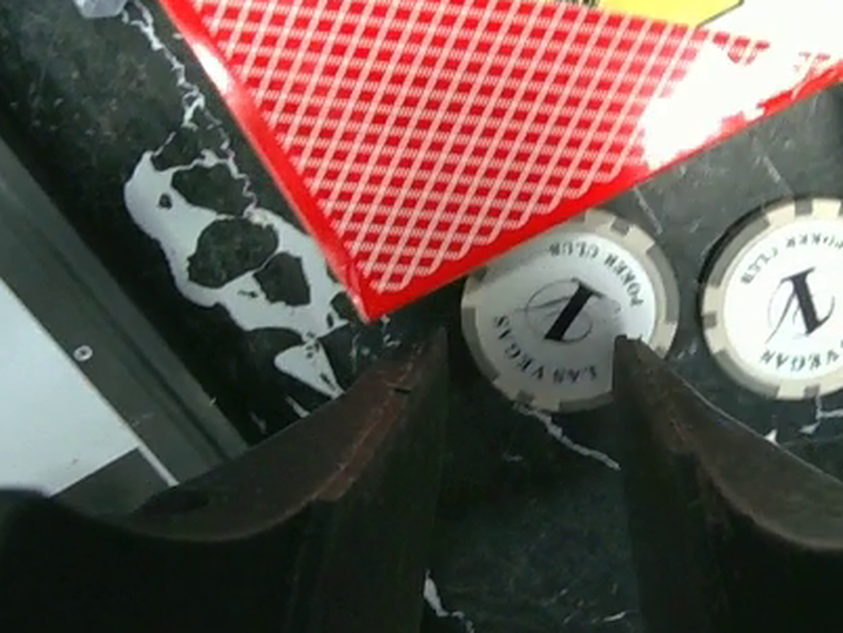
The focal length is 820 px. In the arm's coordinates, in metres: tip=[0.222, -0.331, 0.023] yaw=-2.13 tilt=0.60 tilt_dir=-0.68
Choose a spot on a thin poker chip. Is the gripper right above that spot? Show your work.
Thin poker chip: pixel (546, 311)
Where the gripper would land: (526, 348)
Error right in the image ≈ 0.003 m
Error up in the image ≈ 0.008 m
Image right, in the arm's axes = (cos(yaw), sin(yaw)) = (cos(-2.13), sin(-2.13)) = (-0.531, -0.848)
Image up, in the arm's axes = (-sin(yaw), cos(yaw)) = (0.848, -0.531)
Move = error right × image right + error up × image up = 0.003 × (-0.531, -0.848) + 0.008 × (0.848, -0.531) = (0.005, -0.007) m
New position = tip + move = (0.222, -0.331) + (0.005, -0.007) = (0.227, -0.338) m
Length of the move = √(0.005² + (-0.007)²) = 0.009 m
Lined up (within 0.02 m)? 0.009 < 0.02, so yes
